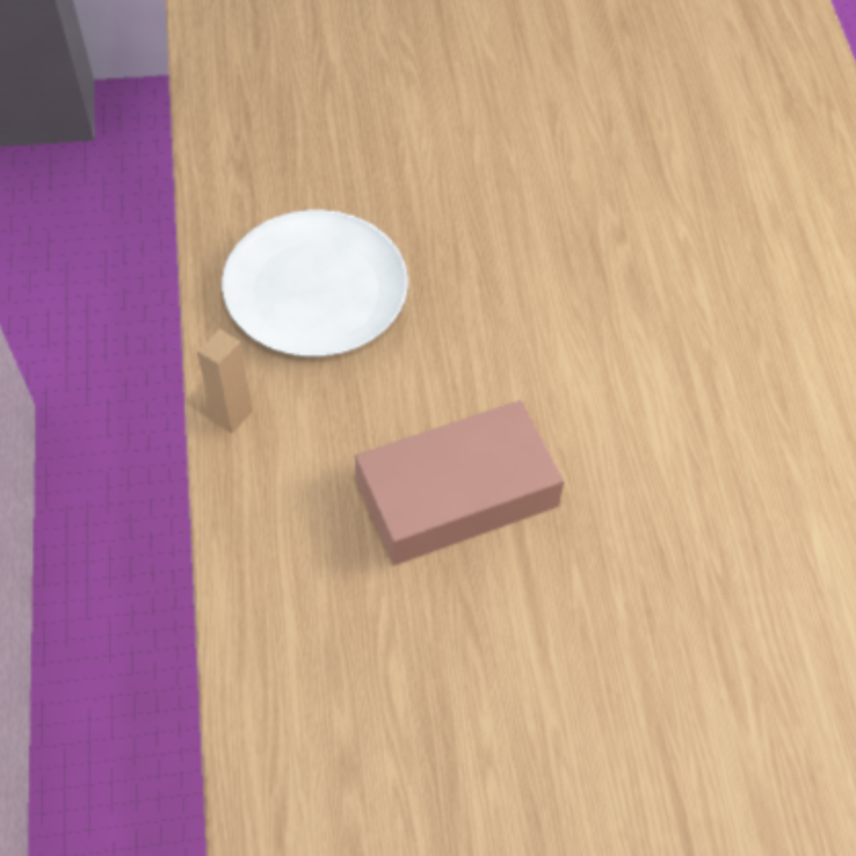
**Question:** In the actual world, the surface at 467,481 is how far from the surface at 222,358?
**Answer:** 176 millimeters.

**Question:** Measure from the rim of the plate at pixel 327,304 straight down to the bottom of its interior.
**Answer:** 12 millimeters.

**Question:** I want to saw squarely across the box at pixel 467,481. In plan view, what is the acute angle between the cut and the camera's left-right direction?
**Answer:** 66°.

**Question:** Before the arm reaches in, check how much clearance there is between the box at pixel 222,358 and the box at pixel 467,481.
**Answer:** 92 millimeters.

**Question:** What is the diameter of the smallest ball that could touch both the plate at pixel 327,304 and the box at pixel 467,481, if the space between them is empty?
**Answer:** 96 millimeters.

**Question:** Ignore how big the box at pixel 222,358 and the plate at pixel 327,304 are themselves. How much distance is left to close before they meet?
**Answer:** 44 millimeters.

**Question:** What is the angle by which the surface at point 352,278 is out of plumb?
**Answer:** 90°.

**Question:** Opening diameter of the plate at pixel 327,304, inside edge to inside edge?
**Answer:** 132 millimeters.

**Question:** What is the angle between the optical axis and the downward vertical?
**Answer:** 33°.

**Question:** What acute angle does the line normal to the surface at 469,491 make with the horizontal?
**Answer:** 90°.

